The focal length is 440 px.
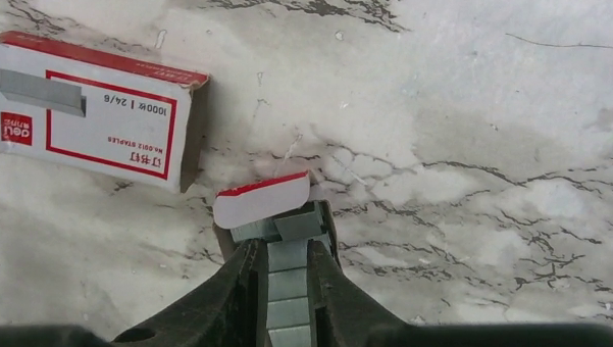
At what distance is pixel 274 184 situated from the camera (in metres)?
0.148

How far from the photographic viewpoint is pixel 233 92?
15.2 cm

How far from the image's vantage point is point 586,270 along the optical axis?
167mm

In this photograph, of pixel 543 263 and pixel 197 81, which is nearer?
pixel 197 81

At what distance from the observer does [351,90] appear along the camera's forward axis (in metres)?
0.150

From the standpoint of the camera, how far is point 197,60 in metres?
0.150

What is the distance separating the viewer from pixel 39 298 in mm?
186

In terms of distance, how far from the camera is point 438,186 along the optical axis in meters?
0.159

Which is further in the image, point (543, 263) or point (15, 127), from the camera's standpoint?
point (543, 263)

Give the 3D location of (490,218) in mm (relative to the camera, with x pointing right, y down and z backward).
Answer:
(67, 17, -162)

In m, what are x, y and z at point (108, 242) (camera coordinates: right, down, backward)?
(-0.079, 0.028, -0.175)

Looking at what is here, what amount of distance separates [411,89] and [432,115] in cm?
1.2

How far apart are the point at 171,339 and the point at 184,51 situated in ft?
0.351

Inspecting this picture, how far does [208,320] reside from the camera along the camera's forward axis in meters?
0.079

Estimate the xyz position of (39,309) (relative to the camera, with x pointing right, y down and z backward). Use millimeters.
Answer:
(-117, 60, -188)

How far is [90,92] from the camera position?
13.9cm

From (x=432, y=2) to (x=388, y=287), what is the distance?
10.4 centimetres

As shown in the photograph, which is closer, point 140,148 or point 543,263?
point 140,148

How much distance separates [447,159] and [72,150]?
0.127 m

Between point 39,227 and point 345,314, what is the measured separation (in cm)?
14.8

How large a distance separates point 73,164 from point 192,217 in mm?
45
